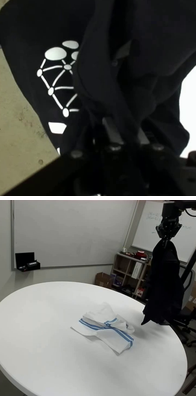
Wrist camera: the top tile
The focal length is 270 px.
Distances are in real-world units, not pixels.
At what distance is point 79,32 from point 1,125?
146.6cm

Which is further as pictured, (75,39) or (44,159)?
(44,159)

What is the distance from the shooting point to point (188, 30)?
0.179 metres

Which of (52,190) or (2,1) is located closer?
(52,190)

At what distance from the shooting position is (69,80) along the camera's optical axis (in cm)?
23.0

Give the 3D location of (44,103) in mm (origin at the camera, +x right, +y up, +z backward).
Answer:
(-48, -5, -233)

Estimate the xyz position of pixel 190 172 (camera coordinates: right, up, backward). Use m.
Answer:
(0.036, -0.029, -0.107)

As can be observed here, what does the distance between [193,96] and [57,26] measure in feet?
1.287

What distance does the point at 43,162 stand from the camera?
1.584m

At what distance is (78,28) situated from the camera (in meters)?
0.240

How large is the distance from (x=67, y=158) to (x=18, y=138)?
1.546 metres

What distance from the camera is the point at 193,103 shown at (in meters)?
0.559

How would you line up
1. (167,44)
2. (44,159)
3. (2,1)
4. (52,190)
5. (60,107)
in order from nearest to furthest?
(52,190) < (167,44) < (60,107) < (2,1) < (44,159)

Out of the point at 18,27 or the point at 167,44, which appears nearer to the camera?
the point at 167,44

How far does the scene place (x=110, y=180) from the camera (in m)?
0.098

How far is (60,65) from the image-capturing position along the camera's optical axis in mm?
233

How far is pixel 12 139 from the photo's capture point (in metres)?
1.585

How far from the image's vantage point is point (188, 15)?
17.8 centimetres

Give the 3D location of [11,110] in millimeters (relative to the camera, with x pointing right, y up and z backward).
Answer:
(-507, -73, -1524)

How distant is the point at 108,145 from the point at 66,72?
0.107 m

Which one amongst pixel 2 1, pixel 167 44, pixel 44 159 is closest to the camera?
pixel 167 44

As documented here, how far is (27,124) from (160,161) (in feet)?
4.861

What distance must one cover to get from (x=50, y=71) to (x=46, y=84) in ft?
0.039
